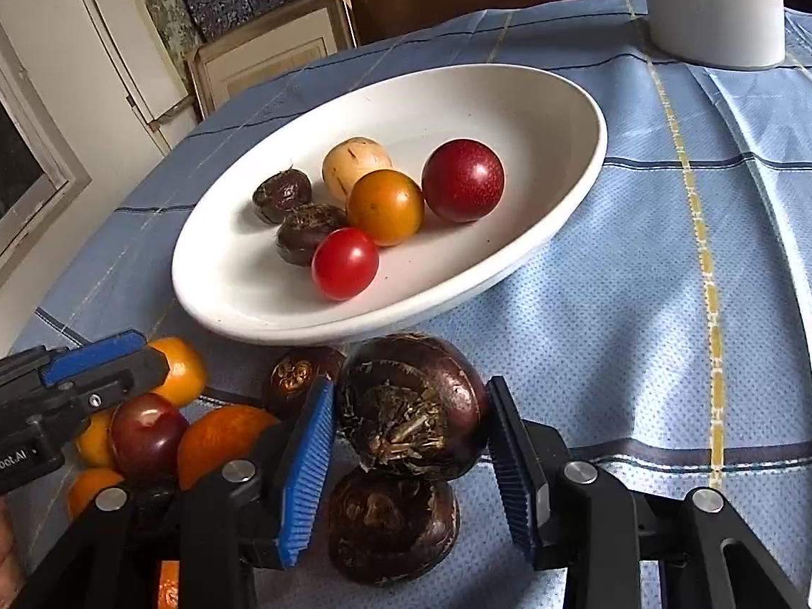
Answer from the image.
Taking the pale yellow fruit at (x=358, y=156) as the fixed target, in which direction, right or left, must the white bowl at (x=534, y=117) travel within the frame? left
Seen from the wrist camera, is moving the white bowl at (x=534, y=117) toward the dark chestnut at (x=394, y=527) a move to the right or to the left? left
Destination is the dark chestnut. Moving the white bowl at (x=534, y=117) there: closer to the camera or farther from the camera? closer
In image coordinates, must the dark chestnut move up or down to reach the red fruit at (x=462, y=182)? up
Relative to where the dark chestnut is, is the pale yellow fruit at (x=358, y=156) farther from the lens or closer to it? farther
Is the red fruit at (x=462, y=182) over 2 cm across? yes
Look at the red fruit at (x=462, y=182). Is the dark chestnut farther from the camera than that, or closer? closer
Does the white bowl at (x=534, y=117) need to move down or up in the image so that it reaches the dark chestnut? down
